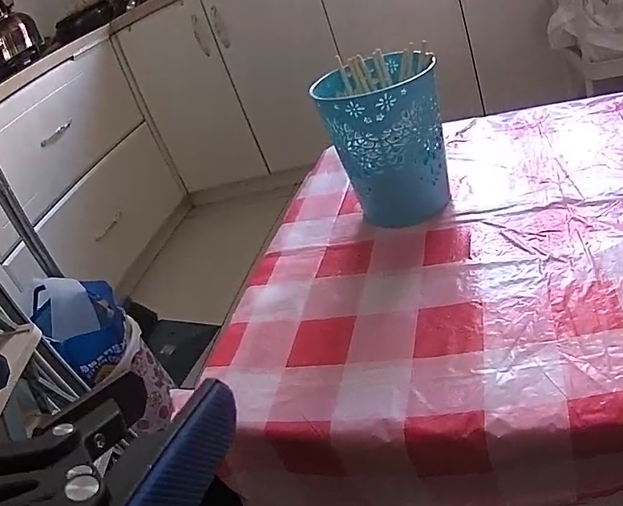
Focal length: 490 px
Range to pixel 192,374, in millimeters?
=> 1137 mm.
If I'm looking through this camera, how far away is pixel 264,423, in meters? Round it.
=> 0.37 m.
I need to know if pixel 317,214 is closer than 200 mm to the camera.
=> No.
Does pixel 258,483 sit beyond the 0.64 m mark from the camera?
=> No.
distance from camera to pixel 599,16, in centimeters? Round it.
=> 85 cm.
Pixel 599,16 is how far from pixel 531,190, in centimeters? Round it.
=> 69 cm.
